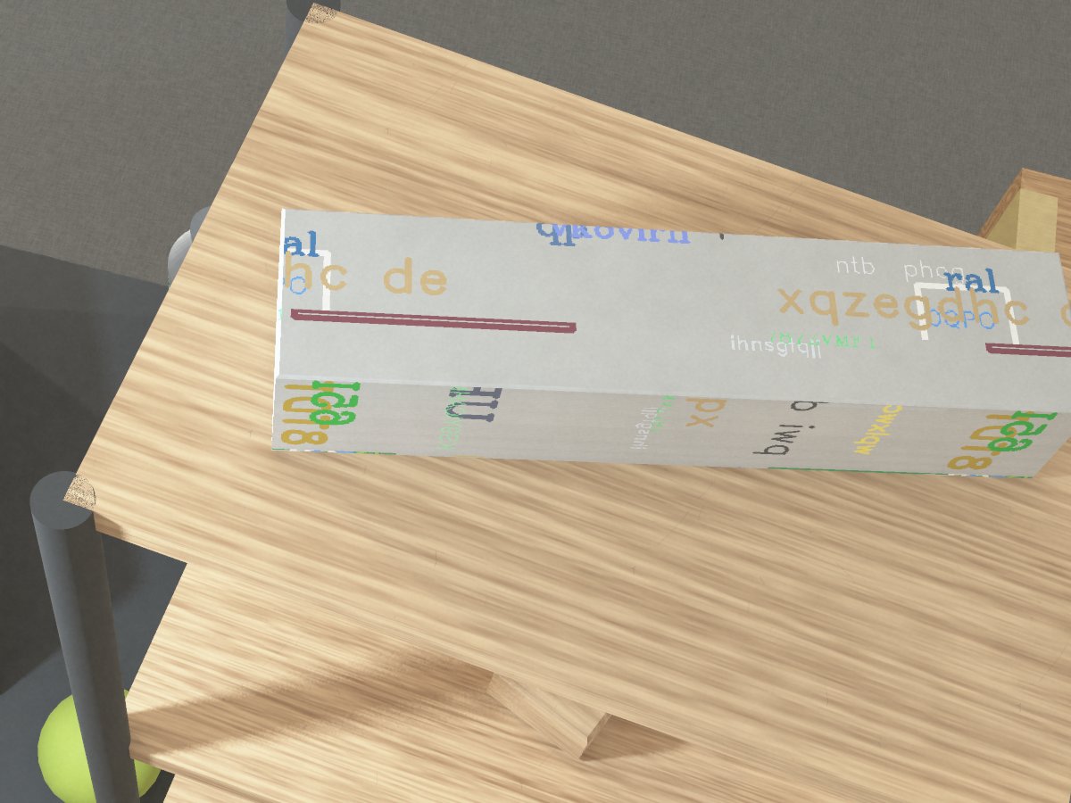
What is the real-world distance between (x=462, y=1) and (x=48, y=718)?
5.044 ft

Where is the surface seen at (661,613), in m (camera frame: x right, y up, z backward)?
(0.031, -0.053, -0.446)

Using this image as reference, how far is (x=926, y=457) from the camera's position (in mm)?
467

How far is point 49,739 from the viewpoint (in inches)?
37.34

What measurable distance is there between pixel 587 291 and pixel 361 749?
0.240 m

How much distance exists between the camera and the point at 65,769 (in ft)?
3.087

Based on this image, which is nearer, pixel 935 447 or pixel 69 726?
pixel 935 447

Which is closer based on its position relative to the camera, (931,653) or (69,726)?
(931,653)

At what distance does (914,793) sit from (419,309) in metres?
0.167

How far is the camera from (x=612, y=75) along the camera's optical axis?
90.82 inches

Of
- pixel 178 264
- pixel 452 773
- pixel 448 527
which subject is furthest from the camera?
pixel 178 264

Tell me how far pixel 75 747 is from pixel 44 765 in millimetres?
24

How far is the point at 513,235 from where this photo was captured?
445 millimetres

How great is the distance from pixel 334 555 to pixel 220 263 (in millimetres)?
88

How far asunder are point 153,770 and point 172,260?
292 mm

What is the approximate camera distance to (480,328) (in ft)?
1.414

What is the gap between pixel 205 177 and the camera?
7.020ft

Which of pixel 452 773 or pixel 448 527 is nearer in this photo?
pixel 448 527

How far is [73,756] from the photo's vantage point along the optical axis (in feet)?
3.083

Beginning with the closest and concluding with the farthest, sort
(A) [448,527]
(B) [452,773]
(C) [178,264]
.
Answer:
(A) [448,527] → (B) [452,773] → (C) [178,264]

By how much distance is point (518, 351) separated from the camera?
1.410 feet

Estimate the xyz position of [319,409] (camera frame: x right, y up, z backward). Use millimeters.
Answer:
(-52, -2, -432)

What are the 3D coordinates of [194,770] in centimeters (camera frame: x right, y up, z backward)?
(-11.5, -12.4, -60.4)
